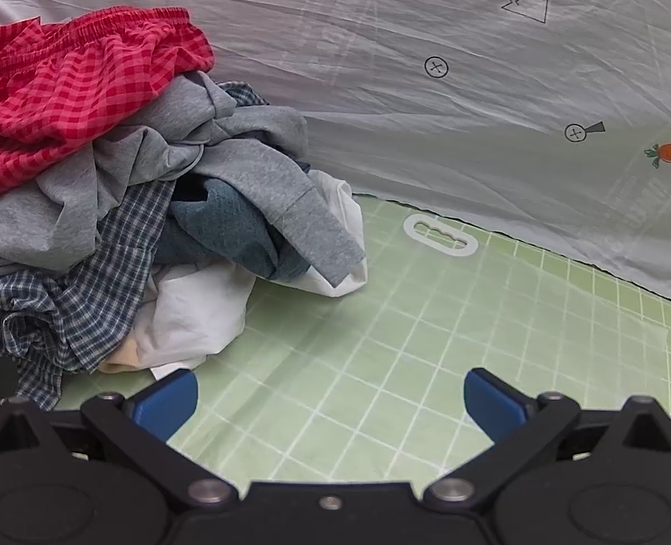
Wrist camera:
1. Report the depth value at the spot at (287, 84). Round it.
52 centimeters.
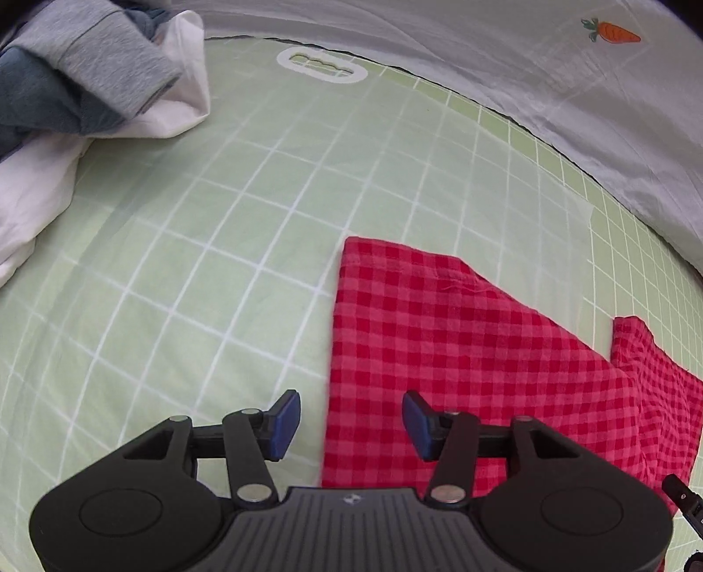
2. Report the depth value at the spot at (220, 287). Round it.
18 centimeters.
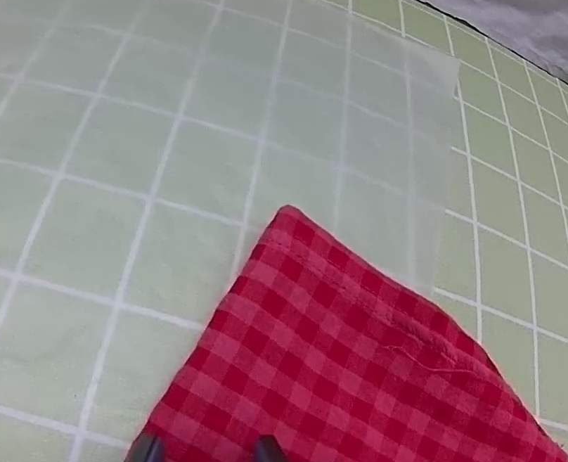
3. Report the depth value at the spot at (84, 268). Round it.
18 centimeters.
